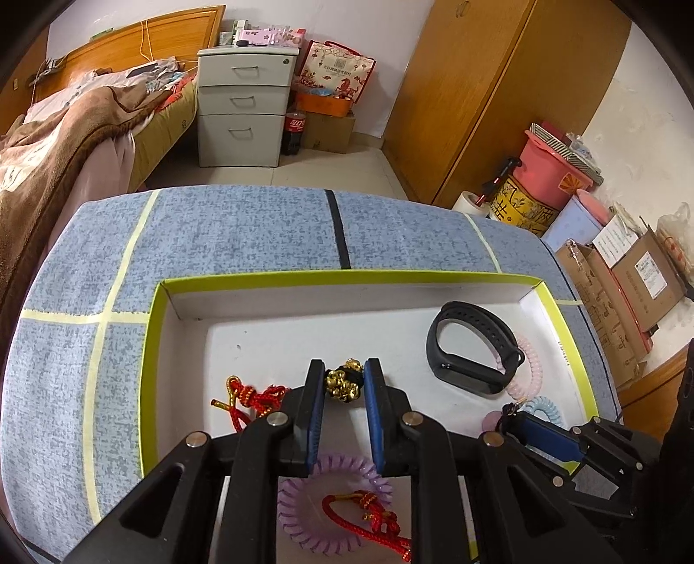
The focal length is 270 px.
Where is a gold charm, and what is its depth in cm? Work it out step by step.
Location: (343, 378)
Endpoints: (344, 363), (344, 402)
Size in the image = 402 − 363 = 39 px
Physical size ≈ 1.9 cm
Depth = focal length × physical size / size in the image = 270 × 1.9 / 39 = 13.2 cm
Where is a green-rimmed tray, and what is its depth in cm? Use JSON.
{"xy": [347, 276], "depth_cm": 13.5}
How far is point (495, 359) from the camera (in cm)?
16.4
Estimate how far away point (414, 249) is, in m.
0.202
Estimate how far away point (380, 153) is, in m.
1.475
